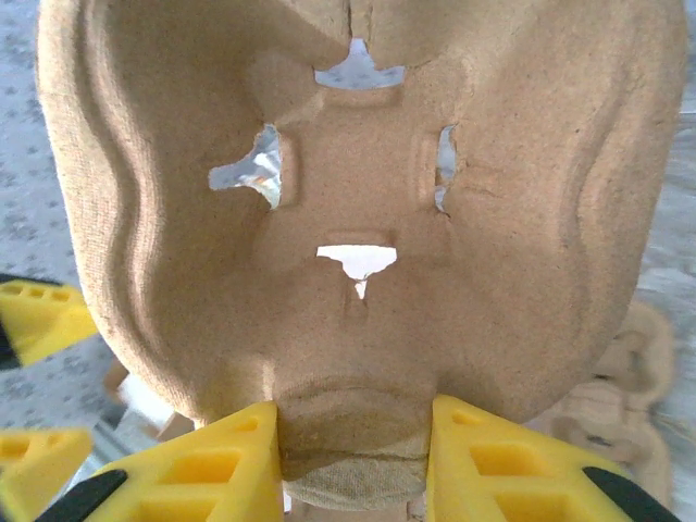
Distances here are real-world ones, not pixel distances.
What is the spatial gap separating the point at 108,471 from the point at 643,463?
43.7 cm

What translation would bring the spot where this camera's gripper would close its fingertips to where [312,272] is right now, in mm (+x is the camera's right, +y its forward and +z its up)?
(-11, 21, 32)

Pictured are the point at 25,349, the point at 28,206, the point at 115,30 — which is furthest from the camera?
the point at 28,206

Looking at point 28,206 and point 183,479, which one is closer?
point 183,479

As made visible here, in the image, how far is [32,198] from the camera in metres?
0.673

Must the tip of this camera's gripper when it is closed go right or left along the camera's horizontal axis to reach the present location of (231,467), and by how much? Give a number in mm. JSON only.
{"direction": "left", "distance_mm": 21}

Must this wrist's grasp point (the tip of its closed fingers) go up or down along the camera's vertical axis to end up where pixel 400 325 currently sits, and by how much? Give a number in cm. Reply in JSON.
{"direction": "up", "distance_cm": 2.0}

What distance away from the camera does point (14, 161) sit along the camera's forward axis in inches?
25.52

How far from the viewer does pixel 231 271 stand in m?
0.103

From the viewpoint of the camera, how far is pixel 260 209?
0.365 feet

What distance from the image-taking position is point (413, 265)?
0.116 metres

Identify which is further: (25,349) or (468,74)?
(25,349)

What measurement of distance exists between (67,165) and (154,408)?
0.761m

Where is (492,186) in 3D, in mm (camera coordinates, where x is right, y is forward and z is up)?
(31, 93, 17)

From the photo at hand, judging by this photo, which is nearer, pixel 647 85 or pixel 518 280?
pixel 647 85

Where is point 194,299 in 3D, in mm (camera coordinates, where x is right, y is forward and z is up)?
(-34, 92, -8)

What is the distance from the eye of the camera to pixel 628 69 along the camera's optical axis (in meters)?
0.069

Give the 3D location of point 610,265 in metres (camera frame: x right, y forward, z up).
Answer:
(0.049, 0.078, -0.001)

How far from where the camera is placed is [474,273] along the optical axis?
0.104m

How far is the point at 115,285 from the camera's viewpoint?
0.078 metres

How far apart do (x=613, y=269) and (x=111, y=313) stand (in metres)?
0.094

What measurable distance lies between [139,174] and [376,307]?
59 millimetres

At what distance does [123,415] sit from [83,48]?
908 mm

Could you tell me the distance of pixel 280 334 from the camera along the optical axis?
0.325ft

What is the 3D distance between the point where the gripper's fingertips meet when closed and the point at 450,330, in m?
0.030

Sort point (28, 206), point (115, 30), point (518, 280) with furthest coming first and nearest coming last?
point (28, 206) > point (518, 280) > point (115, 30)
